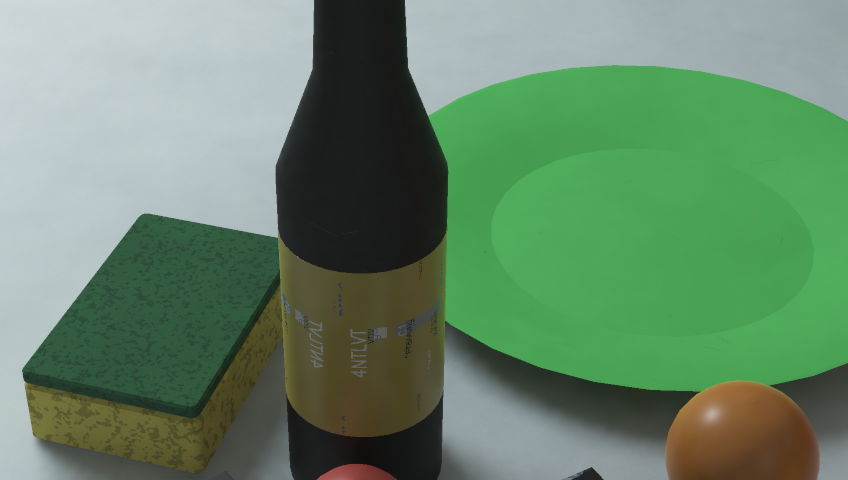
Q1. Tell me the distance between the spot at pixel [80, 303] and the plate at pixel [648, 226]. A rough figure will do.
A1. 268 millimetres.

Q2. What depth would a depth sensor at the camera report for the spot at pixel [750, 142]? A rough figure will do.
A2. 834 millimetres.

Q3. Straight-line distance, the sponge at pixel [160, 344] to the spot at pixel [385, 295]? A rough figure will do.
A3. 127 millimetres.

